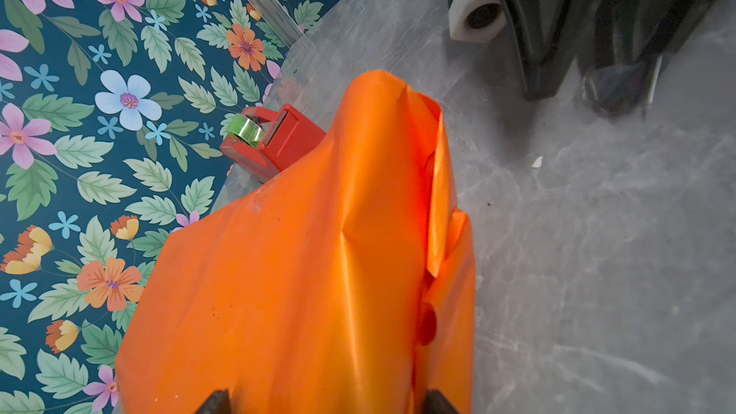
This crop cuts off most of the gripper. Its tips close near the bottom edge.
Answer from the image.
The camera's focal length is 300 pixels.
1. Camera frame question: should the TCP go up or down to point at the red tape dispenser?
up
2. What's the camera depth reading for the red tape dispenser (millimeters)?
248
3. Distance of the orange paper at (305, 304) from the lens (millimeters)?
87
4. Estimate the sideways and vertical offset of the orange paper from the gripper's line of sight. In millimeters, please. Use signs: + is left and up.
[6, 33]
